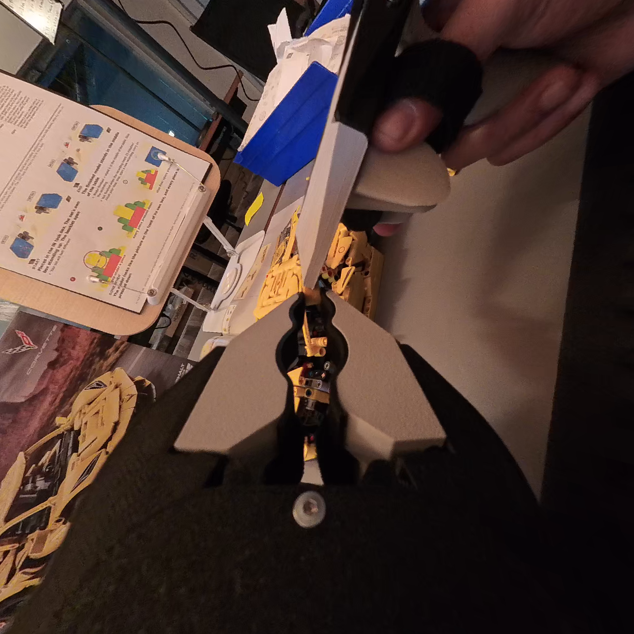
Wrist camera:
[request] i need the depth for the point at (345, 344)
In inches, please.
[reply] 3.8 inches
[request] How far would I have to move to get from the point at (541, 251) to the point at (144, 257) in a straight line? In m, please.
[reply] 0.485 metres
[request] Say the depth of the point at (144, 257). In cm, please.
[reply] 43.0 centimetres
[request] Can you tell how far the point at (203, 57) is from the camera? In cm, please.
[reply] 379.6 centimetres
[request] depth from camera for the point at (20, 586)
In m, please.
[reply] 0.325 metres
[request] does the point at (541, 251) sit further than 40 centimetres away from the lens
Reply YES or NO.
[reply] NO
